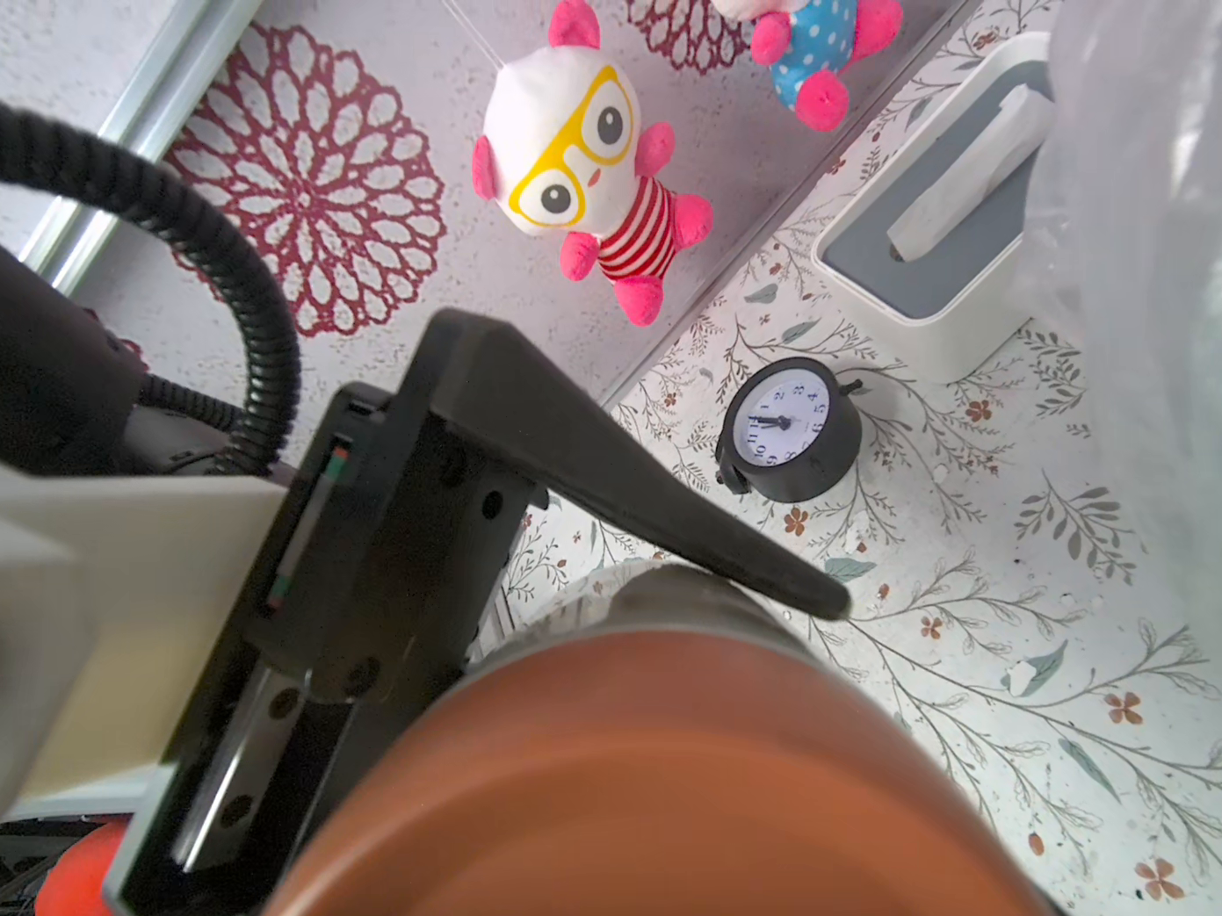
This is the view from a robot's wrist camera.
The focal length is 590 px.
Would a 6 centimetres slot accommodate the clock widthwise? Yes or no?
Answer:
no
